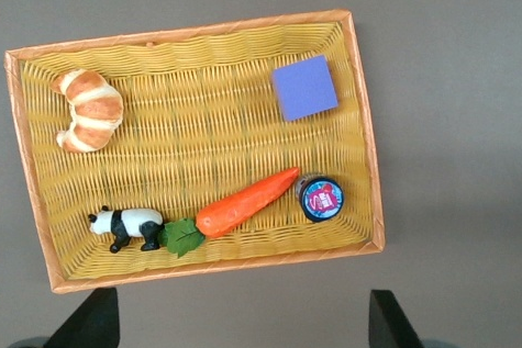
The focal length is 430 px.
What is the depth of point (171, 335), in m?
0.563
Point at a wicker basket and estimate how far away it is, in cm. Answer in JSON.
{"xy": [202, 133], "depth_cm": 54.3}
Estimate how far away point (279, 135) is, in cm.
54.4
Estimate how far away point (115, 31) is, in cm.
53.6
